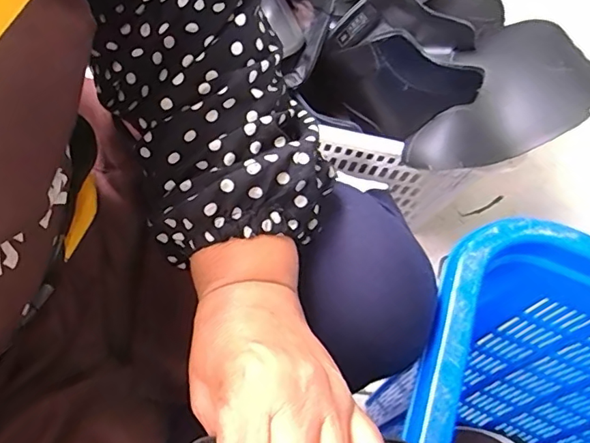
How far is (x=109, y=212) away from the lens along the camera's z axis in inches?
13.48

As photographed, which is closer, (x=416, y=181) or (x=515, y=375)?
(x=515, y=375)

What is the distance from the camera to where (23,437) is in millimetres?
276

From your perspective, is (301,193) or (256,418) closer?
(256,418)

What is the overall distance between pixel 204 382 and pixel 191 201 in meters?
0.09

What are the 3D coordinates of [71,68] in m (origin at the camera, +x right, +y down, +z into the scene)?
(-0.099, -0.068, 0.207)

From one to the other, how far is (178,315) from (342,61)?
1.243 ft

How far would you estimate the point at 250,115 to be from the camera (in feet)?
0.98

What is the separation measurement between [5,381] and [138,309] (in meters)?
0.10

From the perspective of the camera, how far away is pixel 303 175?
29.4cm

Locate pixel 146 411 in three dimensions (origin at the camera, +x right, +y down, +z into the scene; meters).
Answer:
(-0.099, 0.125, 0.330)

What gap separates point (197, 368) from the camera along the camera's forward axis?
0.26m

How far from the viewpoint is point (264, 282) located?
28.8 centimetres

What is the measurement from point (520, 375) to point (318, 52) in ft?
1.37

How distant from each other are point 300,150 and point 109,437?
0.659 ft

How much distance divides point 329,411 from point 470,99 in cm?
48.7

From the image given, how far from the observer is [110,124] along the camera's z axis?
34.8cm

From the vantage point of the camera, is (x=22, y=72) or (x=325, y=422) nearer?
(x=22, y=72)

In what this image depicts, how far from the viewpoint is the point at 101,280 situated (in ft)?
1.10

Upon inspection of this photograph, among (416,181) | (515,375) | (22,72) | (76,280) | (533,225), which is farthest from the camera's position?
(416,181)

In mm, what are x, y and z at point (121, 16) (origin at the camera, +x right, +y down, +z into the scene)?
(-99, -117, 270)

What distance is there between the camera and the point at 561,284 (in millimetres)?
465

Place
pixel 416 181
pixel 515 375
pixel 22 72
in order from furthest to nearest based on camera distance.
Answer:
1. pixel 416 181
2. pixel 515 375
3. pixel 22 72
